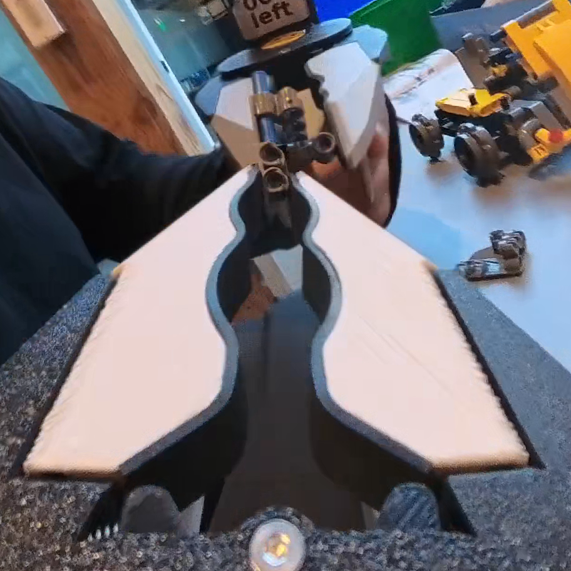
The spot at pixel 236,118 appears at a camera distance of 18 cm.
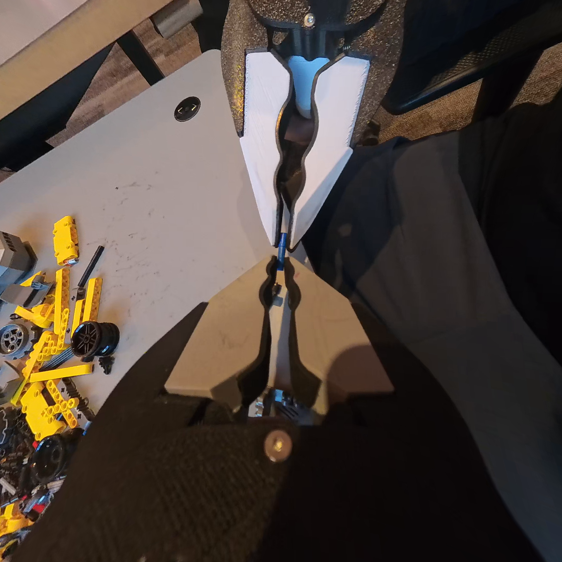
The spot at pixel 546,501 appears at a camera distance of 17 cm.
